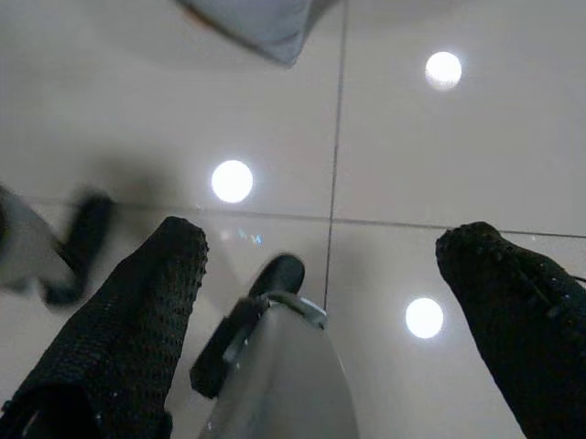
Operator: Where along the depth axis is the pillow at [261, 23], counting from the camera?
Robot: 0.542 m
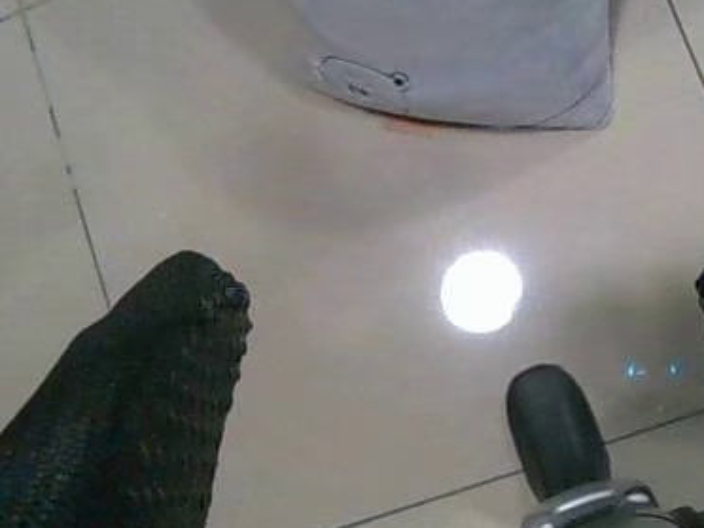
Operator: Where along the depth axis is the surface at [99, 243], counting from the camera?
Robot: 0.783 m
